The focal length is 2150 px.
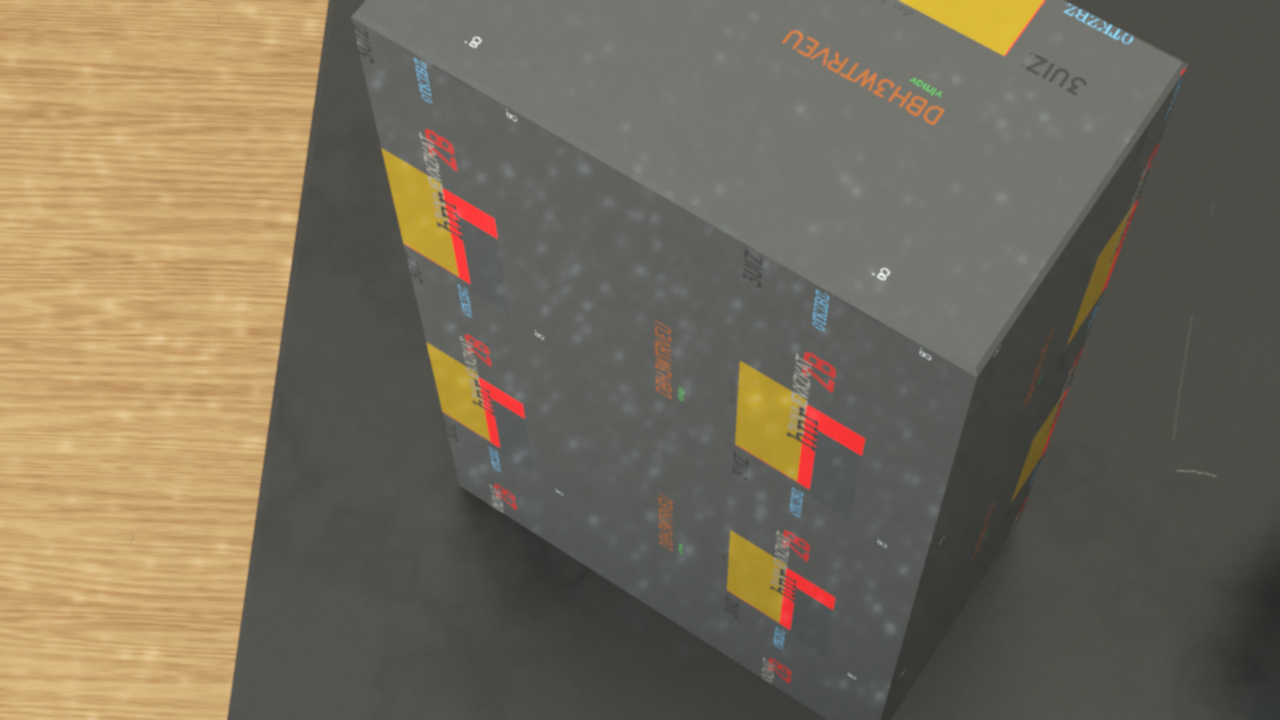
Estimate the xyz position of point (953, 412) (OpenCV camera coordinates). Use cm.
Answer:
(4.3, 0.7, 29.6)

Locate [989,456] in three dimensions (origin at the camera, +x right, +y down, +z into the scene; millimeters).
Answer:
(56, 15, 345)

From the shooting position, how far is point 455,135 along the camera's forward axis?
322 millimetres

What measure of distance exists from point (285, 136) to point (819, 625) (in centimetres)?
113.3

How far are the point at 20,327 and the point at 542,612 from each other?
104.0 cm

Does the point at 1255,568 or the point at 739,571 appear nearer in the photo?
the point at 739,571

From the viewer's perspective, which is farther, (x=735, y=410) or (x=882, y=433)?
(x=735, y=410)

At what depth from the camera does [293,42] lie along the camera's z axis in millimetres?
1513

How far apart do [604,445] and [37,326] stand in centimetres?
109.7

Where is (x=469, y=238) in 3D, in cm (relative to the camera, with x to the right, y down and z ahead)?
(-2.8, -2.0, 35.1)

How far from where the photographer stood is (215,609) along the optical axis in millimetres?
1325

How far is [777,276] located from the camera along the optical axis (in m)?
0.295

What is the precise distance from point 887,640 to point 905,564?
0.037 metres

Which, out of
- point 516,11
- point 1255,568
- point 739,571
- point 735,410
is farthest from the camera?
point 1255,568

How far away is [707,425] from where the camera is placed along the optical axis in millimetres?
353

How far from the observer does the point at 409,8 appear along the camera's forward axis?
31.1 cm

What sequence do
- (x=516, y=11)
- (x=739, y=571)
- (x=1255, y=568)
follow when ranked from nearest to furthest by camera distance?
(x=516, y=11), (x=739, y=571), (x=1255, y=568)

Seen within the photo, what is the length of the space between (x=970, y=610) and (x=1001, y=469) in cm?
8.6

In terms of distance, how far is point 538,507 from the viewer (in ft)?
1.455

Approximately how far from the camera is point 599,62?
0.306 meters

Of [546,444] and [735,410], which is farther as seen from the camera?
[546,444]

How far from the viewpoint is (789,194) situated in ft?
0.970

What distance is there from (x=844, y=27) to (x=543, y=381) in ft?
0.335
